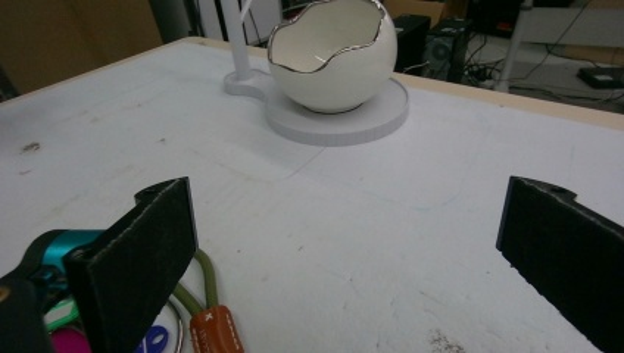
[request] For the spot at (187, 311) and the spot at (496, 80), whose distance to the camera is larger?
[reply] the spot at (496, 80)
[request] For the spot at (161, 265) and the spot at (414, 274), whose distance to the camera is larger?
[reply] the spot at (414, 274)
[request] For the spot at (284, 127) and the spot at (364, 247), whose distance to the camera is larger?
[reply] the spot at (284, 127)
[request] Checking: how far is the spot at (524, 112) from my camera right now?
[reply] ~13.5 inches
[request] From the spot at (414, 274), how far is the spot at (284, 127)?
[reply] ~7.8 inches
